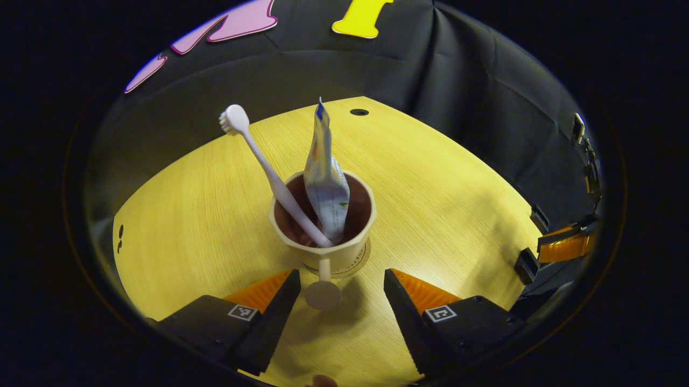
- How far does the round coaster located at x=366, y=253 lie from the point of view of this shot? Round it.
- 20 cm.
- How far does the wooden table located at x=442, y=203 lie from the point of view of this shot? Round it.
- 24 cm.
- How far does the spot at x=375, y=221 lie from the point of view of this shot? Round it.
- 22 cm.
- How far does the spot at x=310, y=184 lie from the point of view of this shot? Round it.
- 12 cm.
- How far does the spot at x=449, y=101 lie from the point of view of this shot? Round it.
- 46 cm.
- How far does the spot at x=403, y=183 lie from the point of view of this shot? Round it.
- 27 cm.
